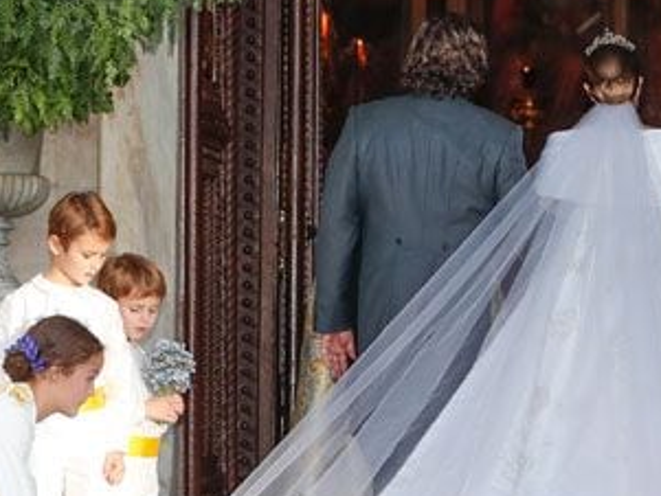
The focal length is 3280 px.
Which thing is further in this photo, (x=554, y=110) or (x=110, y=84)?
(x=554, y=110)

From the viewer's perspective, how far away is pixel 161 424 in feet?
33.1

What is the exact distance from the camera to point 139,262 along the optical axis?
32.8ft

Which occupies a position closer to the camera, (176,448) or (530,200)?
(530,200)

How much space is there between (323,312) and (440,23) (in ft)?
3.34

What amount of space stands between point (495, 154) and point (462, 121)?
6.0 inches

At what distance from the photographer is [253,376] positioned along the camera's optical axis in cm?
1256

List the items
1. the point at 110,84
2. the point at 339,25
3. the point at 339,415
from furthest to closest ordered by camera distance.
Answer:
the point at 339,25 → the point at 110,84 → the point at 339,415

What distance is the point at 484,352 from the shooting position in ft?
31.5

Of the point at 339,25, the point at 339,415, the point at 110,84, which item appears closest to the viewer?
the point at 339,415

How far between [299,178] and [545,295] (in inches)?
125

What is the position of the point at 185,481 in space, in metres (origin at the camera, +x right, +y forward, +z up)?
(-0.53, 12.17, -0.86)

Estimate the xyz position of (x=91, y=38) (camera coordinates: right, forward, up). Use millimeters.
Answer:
(-801, 11035, 703)

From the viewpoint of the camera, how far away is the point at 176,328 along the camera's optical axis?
12.2 meters

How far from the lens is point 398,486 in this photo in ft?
30.7

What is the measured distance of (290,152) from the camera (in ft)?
41.6

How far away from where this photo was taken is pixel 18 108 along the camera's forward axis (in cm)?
1098

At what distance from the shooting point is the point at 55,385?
882 cm

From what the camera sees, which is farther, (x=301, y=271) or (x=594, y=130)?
(x=301, y=271)

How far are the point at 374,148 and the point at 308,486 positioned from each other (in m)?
1.61

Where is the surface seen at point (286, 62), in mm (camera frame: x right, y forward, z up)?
(-169, 12652, 715)

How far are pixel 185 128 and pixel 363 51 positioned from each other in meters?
9.87

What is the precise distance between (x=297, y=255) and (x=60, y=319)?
4019 millimetres
